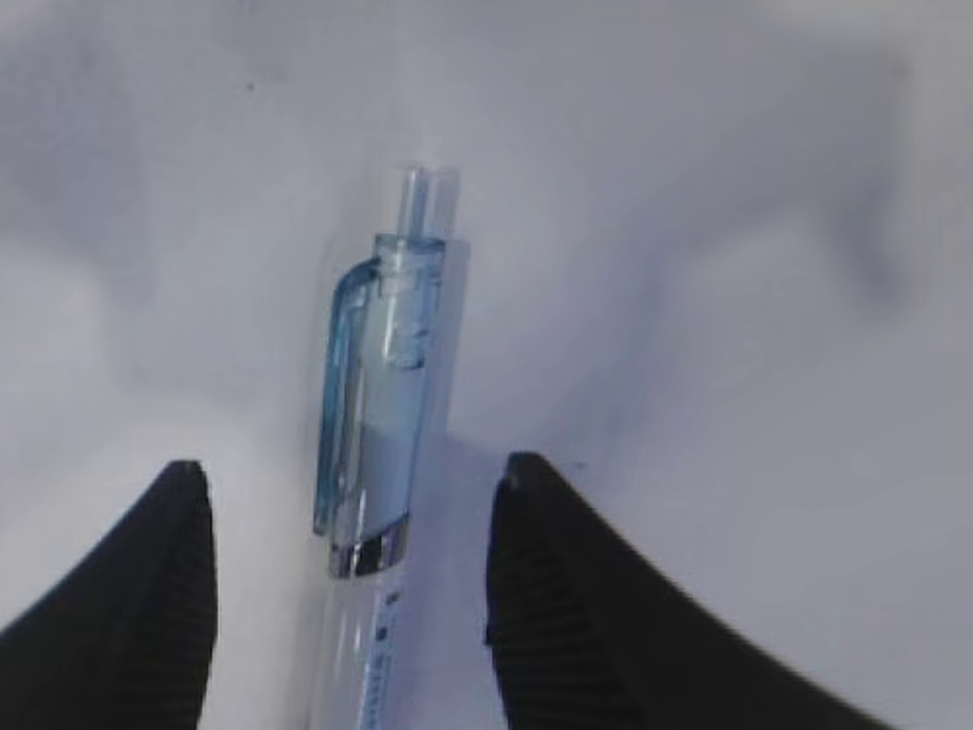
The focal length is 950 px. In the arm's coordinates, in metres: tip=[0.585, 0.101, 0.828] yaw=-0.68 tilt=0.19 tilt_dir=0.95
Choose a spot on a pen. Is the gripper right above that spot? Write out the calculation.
Pen: at (376, 518)
Spot straight below the gripper: (343, 416)
Gap right in the picture ≈ 0.005 m
Gap up in the picture ≈ -0.015 m
Picture right, in the arm's axes = (cos(yaw), sin(yaw)) = (cos(-0.68), sin(-0.68)) = (0.778, -0.629)
Picture up, in the arm's axes = (-sin(yaw), cos(yaw)) = (0.629, 0.778)
Move = gap right · picture right + gap up · picture up = 0.005 · (0.778, -0.629) + (-0.015) · (0.629, 0.778) = (-0.006, -0.015) m
New position = tip + move = (0.585, 0.101) + (-0.006, -0.015) = (0.579, 0.086) m
Length of the move = √((-0.006)² + (-0.015)²) = 0.016 m
Lined up (within 0.02 m)? 0.016 < 0.02, so yes
